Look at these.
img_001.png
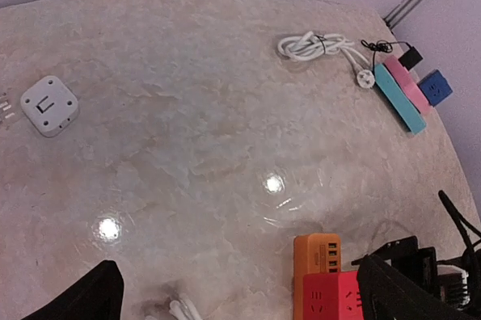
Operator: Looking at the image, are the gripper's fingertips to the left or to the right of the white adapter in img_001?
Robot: right
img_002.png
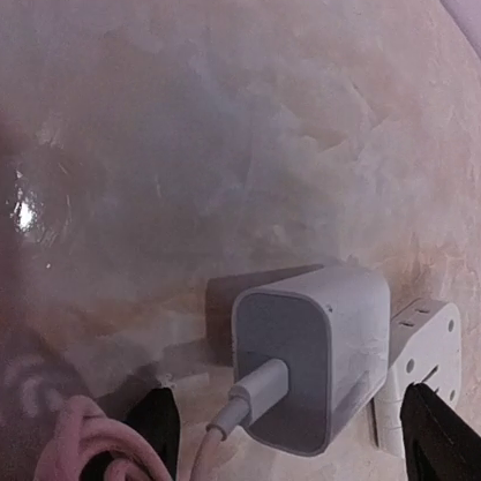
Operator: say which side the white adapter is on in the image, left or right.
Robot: right
